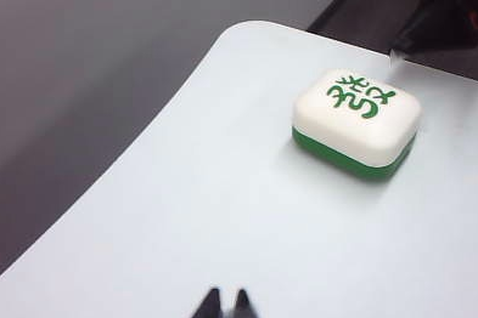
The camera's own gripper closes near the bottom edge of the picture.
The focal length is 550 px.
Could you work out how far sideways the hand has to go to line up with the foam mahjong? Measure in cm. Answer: Right by 7.2 centimetres.
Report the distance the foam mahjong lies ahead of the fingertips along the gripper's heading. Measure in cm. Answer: 33.4 centimetres.
